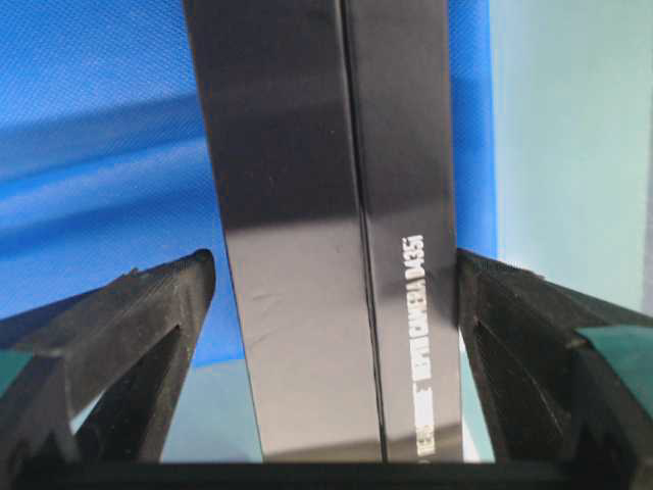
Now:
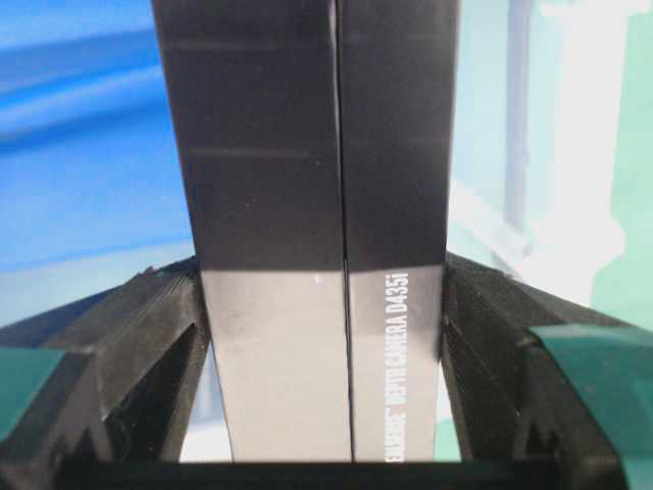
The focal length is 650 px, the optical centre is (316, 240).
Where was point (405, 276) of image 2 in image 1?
moved
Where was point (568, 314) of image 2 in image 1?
on the gripper
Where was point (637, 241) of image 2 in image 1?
out of view
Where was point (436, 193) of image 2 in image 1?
moved
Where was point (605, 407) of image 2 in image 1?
on the gripper
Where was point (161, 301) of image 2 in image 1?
on the gripper
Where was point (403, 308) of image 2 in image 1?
moved
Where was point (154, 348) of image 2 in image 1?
on the gripper
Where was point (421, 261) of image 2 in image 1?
moved
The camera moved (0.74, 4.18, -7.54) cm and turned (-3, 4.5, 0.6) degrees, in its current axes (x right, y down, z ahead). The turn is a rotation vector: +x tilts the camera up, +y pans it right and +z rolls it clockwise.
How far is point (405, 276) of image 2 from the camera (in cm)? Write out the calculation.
Match in image 1: it moved, so can't triangulate
Depth by eye ≈ 14.8 cm
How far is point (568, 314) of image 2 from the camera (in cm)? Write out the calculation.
Match in image 1: it moves with the camera, so can't triangulate
Depth by eye ≈ 11.1 cm
